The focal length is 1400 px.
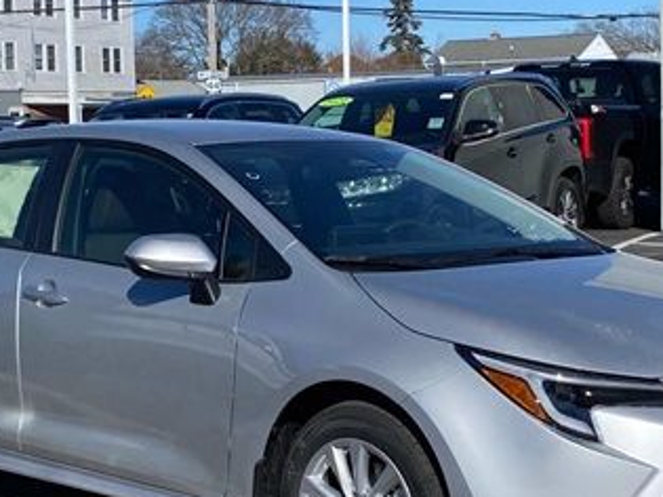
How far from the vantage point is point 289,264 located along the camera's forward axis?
15.2ft

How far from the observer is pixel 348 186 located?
205 inches

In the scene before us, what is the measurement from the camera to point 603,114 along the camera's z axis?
16.1 metres

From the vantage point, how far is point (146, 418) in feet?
16.0

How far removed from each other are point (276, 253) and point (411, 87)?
7846 millimetres

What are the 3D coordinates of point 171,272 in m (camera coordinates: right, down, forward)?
(-0.53, 0.08, 4.63)

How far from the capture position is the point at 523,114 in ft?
42.1

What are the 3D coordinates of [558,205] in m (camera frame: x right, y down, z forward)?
(2.14, -0.41, 13.10)

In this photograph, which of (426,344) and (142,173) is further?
(142,173)

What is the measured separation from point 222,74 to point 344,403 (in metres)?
34.0

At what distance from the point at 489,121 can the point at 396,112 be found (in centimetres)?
81

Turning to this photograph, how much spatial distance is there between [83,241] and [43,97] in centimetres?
7407

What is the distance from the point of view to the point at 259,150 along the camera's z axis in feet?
17.4

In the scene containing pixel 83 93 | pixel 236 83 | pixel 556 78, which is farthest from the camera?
pixel 83 93

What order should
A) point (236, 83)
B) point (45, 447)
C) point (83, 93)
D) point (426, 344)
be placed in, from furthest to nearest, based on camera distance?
point (83, 93) → point (236, 83) → point (45, 447) → point (426, 344)

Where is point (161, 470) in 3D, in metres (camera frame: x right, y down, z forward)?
(-0.59, 0.77, 4.85)

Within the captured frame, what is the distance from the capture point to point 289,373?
445cm

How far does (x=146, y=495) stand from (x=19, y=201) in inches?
55.4

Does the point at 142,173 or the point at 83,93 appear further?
the point at 83,93

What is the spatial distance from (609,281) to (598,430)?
3.03ft

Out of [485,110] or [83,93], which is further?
[83,93]

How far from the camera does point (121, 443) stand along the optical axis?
4.99 m

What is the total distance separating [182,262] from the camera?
4607 millimetres
